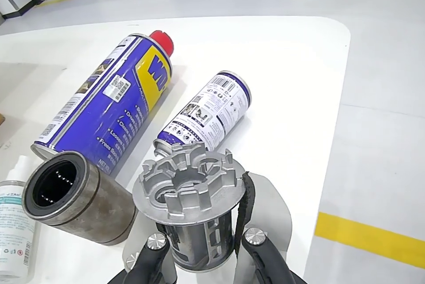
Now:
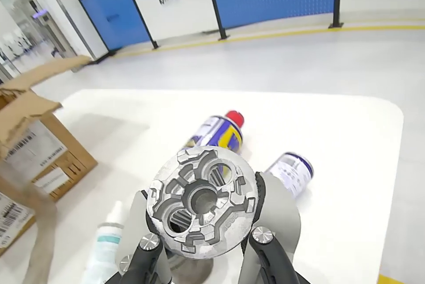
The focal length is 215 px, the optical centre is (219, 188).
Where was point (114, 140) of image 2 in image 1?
[25, 89]
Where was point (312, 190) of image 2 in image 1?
[251, 119]
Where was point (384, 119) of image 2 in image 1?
[333, 40]
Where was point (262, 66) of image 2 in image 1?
[215, 10]
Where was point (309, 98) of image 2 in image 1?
[253, 22]
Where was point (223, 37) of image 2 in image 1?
out of view
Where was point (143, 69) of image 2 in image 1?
[76, 17]
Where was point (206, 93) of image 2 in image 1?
[134, 23]
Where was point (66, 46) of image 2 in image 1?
out of view
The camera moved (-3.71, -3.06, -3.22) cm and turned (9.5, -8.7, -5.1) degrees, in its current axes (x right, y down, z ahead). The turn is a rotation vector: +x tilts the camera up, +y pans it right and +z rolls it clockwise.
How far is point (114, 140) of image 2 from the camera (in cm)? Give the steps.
Same point in image 1: (25, 89)
Lens distortion: too large to triangulate
Estimated depth: about 48.1 cm
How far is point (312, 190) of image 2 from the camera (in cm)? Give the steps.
Same point in image 1: (251, 119)
Lens distortion: small
With the camera's turn undone = (251, 119) rotated by (-9.5, 8.7, 5.1) degrees = (288, 159)
Parallax in y = 159 - 190 = -31 px
Pixels from centre = 159 - 188 = -29 px
Depth = (focal length * move down - pixels from centre * move ahead) / parallax = (215 * (-3.06) - (-29) * (-3.22)) / (-31) = (-657.9 - 93.38) / (-31) = -751.28 / (-31) = 24.2 cm
